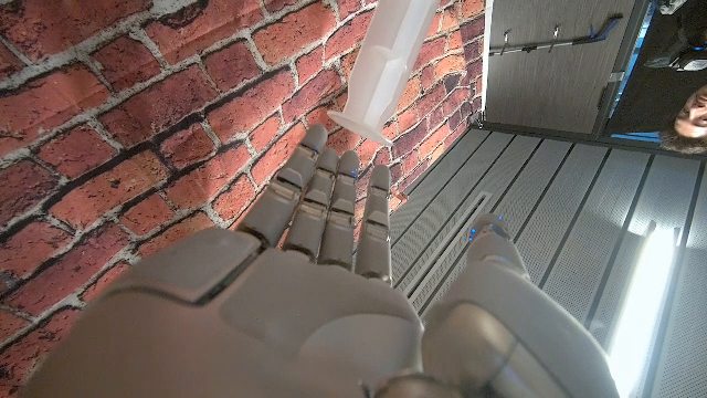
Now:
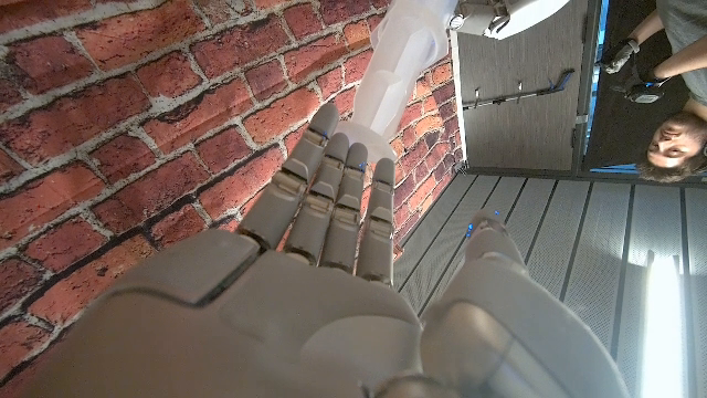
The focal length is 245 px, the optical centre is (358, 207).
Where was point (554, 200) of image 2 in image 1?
[566, 164]
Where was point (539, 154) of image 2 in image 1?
[561, 113]
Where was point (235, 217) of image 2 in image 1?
[244, 142]
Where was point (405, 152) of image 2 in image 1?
[422, 93]
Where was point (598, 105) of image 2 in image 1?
[637, 63]
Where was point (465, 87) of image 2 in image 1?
[494, 28]
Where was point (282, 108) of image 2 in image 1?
[295, 25]
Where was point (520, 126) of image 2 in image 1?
[547, 80]
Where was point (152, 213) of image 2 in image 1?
[161, 129]
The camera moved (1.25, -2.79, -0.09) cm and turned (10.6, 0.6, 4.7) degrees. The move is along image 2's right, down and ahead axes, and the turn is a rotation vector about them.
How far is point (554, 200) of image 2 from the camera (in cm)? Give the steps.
In image 1: (566, 164)
Lens distortion: small
Corrected for the turn = (566, 164) rotated by (-10.6, -0.6, -4.7) degrees = (555, 194)
Shift in y = 194 - 200 = -6 px, too small to triangulate
Depth by eye ≈ 176.3 cm
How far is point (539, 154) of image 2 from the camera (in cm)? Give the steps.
In image 1: (561, 113)
Lens distortion: small
Corrected for the turn = (561, 113) rotated by (-10.6, -0.6, -4.7) degrees = (540, 148)
Shift in y = 148 - 154 = -6 px, too small to triangulate
Depth by eye ≈ 193.3 cm
